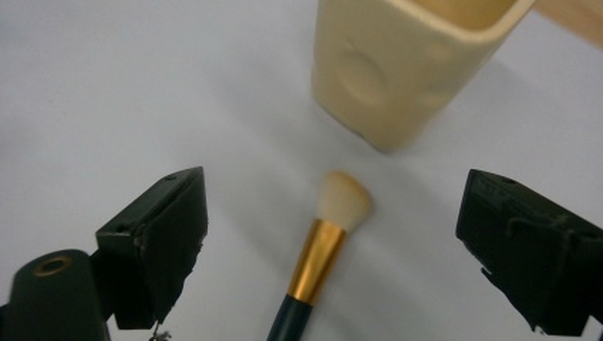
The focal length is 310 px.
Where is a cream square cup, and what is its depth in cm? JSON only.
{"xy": [403, 50], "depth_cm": 12.8}
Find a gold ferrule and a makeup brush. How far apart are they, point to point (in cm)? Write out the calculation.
Gold ferrule: at (324, 239), depth ≈ 17.7 cm
Makeup brush: at (344, 208), depth ≈ 17.8 cm
Gap in the image plane ≈ 2.1 cm
Depth gap = 17.8 - 17.7 = 0.1 cm
Total distance = √(gap in the image plane² + depth gap²) = √(2.1² + 0.1²) = 2.1 cm
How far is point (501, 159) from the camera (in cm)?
21.5
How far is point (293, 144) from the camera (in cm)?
21.4
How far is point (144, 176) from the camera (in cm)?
20.2
